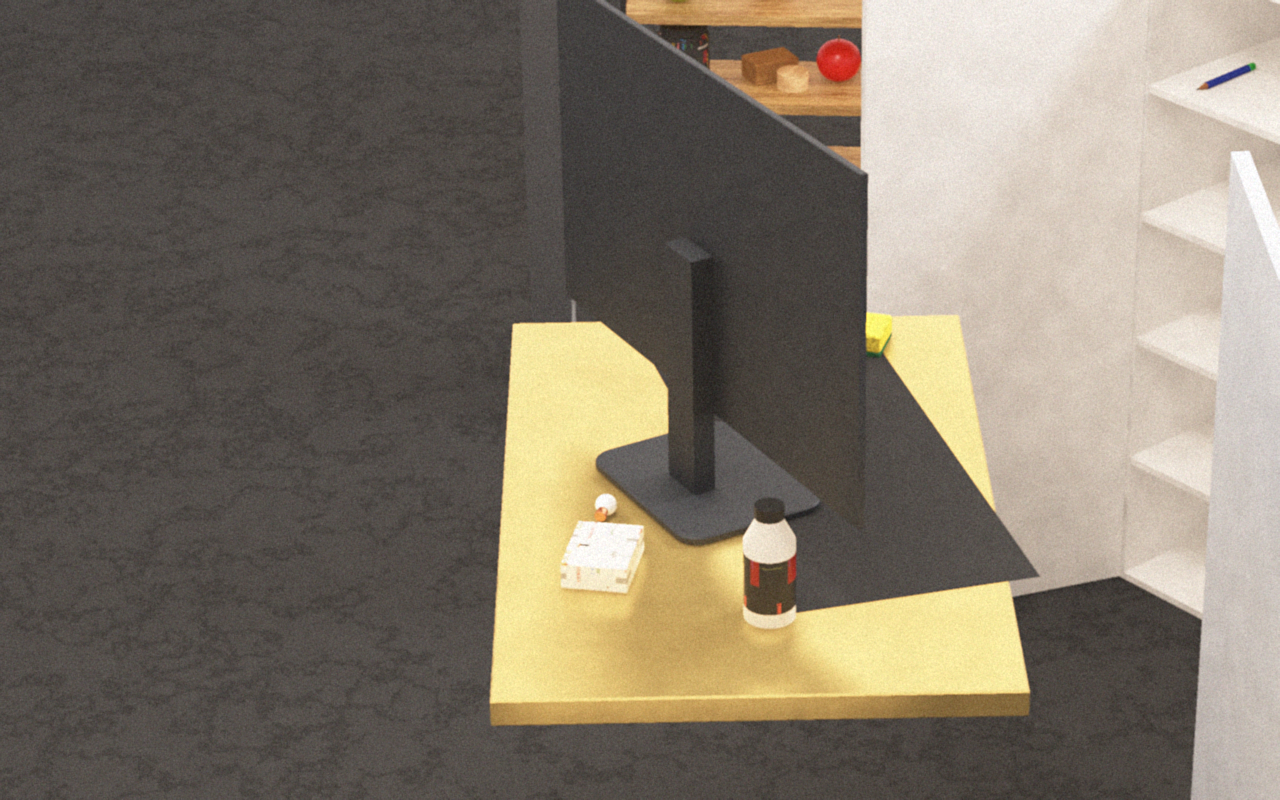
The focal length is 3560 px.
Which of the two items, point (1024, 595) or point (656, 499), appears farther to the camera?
point (1024, 595)

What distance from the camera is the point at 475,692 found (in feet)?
15.564

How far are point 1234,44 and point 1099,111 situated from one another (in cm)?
22.9

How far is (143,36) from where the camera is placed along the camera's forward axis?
22.485 feet

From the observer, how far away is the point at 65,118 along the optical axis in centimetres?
650.4

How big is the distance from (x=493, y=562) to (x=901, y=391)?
122.7 centimetres

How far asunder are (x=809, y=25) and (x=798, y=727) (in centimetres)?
140.1

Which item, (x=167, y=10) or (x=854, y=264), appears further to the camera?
(x=167, y=10)

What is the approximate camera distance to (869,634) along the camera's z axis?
3498 millimetres

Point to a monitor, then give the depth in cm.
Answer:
[715,278], 362.5 cm

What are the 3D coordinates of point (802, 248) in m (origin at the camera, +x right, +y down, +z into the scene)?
(0.157, -0.146, 3.444)

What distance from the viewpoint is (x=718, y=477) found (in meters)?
3.765

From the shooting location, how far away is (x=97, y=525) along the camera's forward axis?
516.4 cm

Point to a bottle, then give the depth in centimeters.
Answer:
(769, 567), 347.8 centimeters

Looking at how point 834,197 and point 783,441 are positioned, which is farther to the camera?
point 783,441

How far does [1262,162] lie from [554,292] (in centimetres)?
108.9

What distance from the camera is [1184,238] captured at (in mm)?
4666

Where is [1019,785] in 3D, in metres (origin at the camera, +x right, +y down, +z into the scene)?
(0.482, 0.489, 4.523)

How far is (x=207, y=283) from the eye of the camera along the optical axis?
5.875 m
